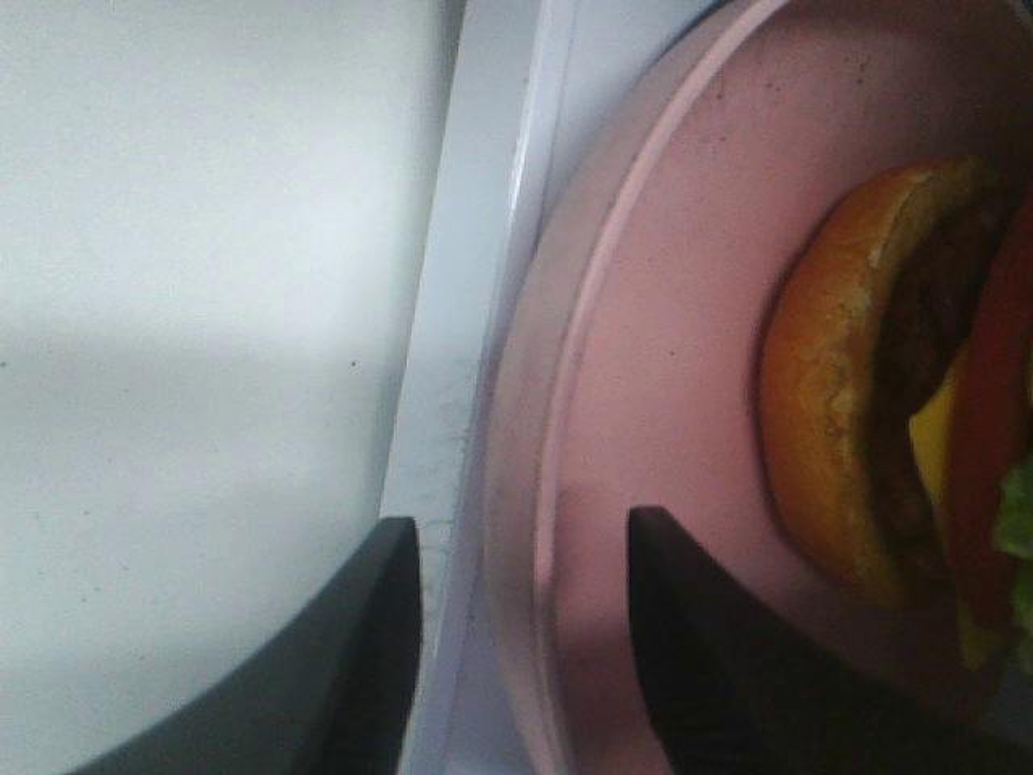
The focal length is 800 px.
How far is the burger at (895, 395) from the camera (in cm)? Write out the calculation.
Actual span ≈ 10.0 cm
Edge pixels: (895, 168), (895, 606)
Span in pixels = 606 - 168 = 438 px
Distance = focal length * actual span / span in pixels = 800 * 10.0 / 438 = 18.3 cm
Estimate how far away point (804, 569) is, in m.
0.207
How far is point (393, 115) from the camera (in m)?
0.184
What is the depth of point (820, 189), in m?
0.188
